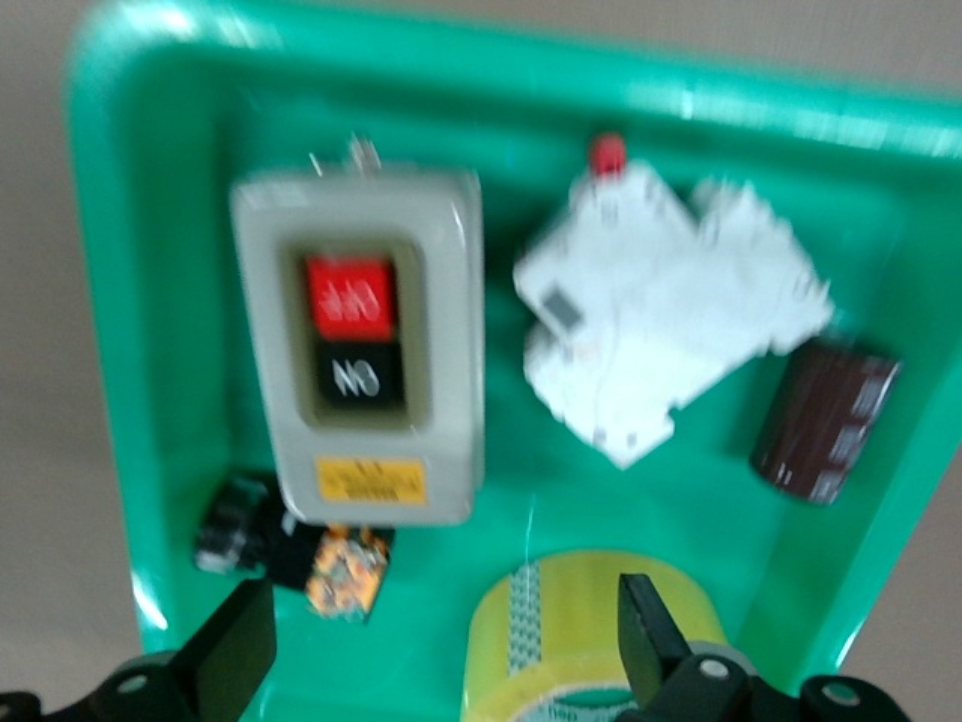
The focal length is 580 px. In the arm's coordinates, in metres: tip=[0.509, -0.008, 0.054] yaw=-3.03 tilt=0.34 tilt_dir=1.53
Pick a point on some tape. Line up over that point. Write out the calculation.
Tape: pixel (543, 643)
Spot straight below the gripper: (466, 466)
Offset right in the picture ≈ 0.028 m
Offset up in the picture ≈ -0.045 m
Picture right, in the arm's axes = (cos(yaw), sin(yaw)) = (cos(-3.03), sin(-3.03)) = (-0.994, -0.111)
Picture up, in the arm's axes = (-sin(yaw), cos(yaw)) = (0.111, -0.994)
Move = offset right · picture right + offset up · picture up = 0.028 · (-0.994, -0.111) + (-0.045) · (0.111, -0.994) = (-0.033, 0.042) m
New position = tip + move = (0.509, -0.008) + (-0.033, 0.042) = (0.476, 0.034) m
Length of the move = √((-0.033)² + 0.042²) = 0.053 m
Lined up before the move (within 0.02 m)? 0.053 ≥ 0.02, so no
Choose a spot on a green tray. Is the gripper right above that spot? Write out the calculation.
Green tray: pixel (196, 97)
Spot straight below the gripper: (466, 466)
Offset right in the picture ≈ -0.071 m
Offset up in the picture ≈ 0.128 m
Picture right, in the arm's axes = (cos(yaw), sin(yaw)) = (cos(-3.03), sin(-3.03)) = (-0.994, -0.111)
Picture up, in the arm's axes = (-sin(yaw), cos(yaw)) = (0.111, -0.994)
Move = offset right · picture right + offset up · picture up = -0.071 · (-0.994, -0.111) + 0.128 · (0.111, -0.994) = (0.085, -0.119) m
New position = tip + move = (0.509, -0.008) + (0.085, -0.119) = (0.594, -0.127) m
Length of the move = √(0.085² + (-0.119)²) = 0.146 m
Lined up (within 0.02 m)? 0.146 ≥ 0.02, so no
